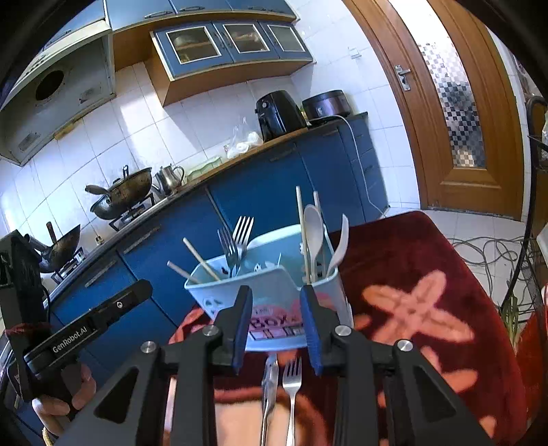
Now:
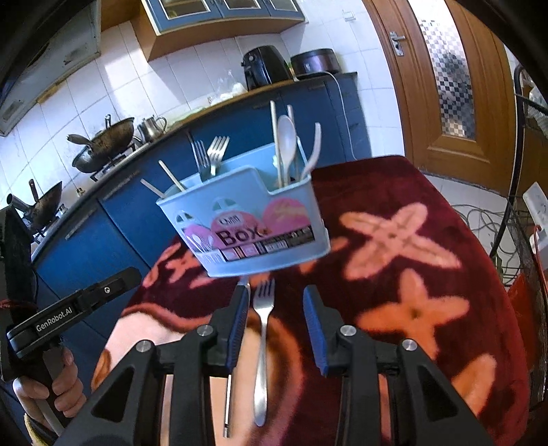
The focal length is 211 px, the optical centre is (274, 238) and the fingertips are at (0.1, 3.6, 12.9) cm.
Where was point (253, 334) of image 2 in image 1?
[282, 408]
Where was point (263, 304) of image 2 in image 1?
[292, 383]
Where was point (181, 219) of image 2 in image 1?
[210, 303]
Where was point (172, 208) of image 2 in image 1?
[201, 294]
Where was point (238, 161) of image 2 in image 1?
[264, 247]
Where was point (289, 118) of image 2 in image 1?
[315, 208]
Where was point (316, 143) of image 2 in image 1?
[342, 235]
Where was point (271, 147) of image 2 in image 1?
[297, 233]
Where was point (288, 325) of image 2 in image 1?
[314, 401]
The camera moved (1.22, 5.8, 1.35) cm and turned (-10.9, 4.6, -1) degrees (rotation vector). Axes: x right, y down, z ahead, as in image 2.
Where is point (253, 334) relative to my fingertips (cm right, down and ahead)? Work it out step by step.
Match in image 1: (282, 408)
Lens distortion: too large to triangulate
Depth by eye ≈ 20.1 cm
Right of the camera ≈ -2.2 cm
Down from the camera ≈ 9.9 cm
Offset = (right, down, depth) - fingertips = (-2.2, 9.9, 20.1) - (0.1, 3.6, 12.9) = (-2.3, 6.3, 7.2) cm
Between the fingers? no
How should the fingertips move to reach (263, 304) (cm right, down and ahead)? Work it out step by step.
Match in image 1: (292, 383)
Lens distortion: too large to triangulate
Depth by eye ≈ 22.1 cm
Right of the camera ≈ -1.2 cm
Down from the camera ≈ 7.2 cm
Offset = (right, down, depth) - fingertips = (-1.2, 7.2, 22.1) - (0.1, 3.6, 12.9) = (-1.3, 3.6, 9.2) cm
Between the fingers? no
